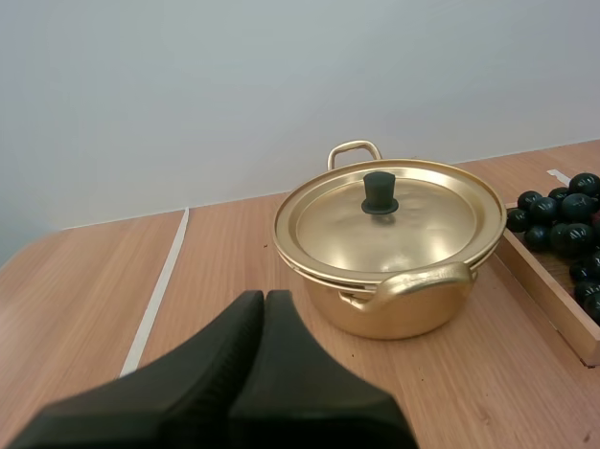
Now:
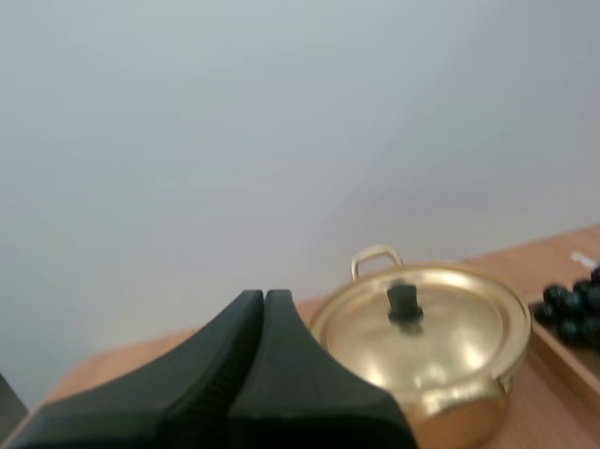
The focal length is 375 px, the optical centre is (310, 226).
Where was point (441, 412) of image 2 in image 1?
[406, 291]
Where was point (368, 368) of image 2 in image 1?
[335, 254]
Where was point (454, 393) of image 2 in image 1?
[423, 275]
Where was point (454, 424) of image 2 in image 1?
[415, 309]
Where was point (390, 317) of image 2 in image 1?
[363, 207]
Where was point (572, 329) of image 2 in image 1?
[540, 234]
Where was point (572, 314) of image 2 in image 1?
[543, 220]
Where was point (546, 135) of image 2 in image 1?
[553, 36]
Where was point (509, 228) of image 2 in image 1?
[492, 138]
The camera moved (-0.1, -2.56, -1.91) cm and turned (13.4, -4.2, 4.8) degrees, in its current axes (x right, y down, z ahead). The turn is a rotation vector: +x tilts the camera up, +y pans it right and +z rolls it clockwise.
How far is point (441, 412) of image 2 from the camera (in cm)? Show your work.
Same point in image 1: (406, 291)
Lens distortion: small
Corrected for the turn = (406, 291) rotated by (-13.4, 4.2, -4.8) degrees = (453, 379)
Parallax in y = 379 − 412 = -33 px
Pixels from centre = 379 − 226 = 153 px
Depth = (focal length × move down − pixels from centre × move ahead) / parallax = (375 × (-2.56) − 153 × (-1.91)) / (-33) = (-960 − (-292.23)) / (-33) = -667.77 / (-33) = 20.2 cm
